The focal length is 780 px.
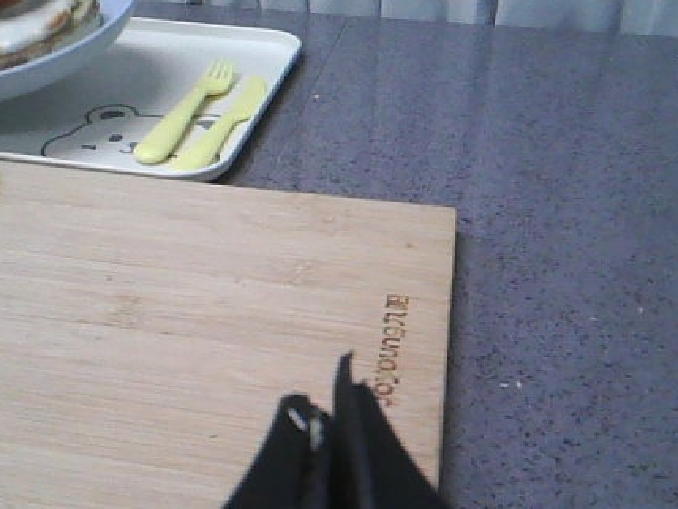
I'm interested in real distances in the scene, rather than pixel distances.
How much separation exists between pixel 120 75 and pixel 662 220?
40.2cm

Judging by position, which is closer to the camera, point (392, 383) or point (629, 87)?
point (392, 383)

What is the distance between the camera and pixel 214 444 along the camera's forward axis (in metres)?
0.282

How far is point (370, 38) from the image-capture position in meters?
0.701

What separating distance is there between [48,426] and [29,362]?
0.124ft

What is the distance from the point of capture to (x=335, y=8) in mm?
755

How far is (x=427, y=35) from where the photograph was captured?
710 mm

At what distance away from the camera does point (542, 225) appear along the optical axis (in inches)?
17.50

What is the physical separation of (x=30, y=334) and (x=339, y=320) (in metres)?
0.131

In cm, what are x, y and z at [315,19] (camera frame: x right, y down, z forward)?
(-2.3, -22.4, 74.1)

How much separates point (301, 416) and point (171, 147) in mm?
407

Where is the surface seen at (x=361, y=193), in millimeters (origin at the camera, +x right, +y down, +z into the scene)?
(13, -37, 468)

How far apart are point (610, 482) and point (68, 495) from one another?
0.195 meters

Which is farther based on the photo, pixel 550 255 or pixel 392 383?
pixel 550 255

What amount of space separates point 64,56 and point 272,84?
0.152 m

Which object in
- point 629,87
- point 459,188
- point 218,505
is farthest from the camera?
point 629,87

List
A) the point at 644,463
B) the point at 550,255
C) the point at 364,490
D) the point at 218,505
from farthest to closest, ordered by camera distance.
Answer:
the point at 550,255 → the point at 644,463 → the point at 218,505 → the point at 364,490

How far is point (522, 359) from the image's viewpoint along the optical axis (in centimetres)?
35.0

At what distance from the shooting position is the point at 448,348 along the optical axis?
0.353 m

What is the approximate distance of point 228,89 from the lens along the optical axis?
576mm

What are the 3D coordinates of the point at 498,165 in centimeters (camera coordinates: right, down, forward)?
(10.3, -5.8, 50.5)

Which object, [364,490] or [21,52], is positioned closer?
[364,490]

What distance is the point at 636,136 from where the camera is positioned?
54.6cm
